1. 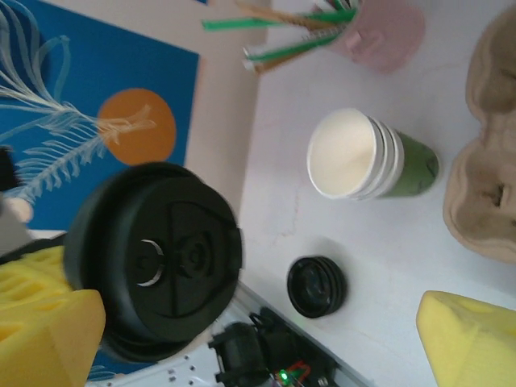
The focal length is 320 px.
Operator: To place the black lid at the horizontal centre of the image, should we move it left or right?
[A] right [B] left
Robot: A
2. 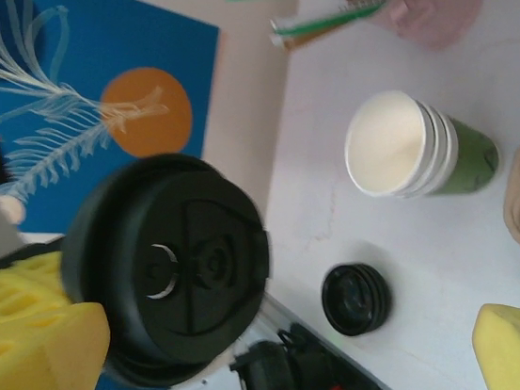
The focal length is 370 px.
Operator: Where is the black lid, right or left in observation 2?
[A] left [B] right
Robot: A
